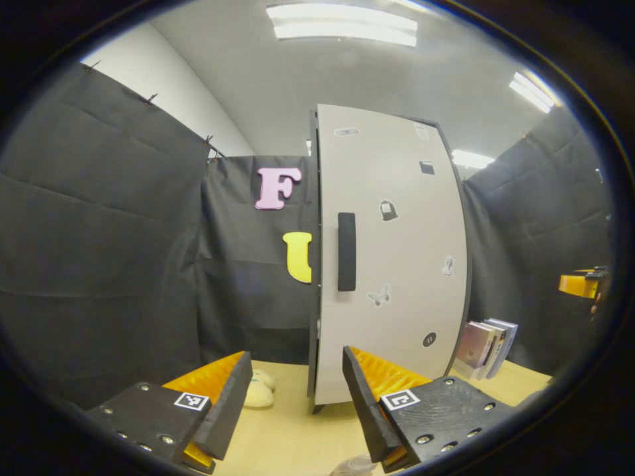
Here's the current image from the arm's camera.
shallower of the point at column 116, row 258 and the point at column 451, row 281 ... The point at column 451, row 281.
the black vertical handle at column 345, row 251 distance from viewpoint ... 30 cm.
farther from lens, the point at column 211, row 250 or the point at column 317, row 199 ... The point at column 211, row 250.
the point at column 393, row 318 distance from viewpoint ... 30 cm.
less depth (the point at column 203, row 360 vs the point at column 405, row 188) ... The point at column 405, row 188.
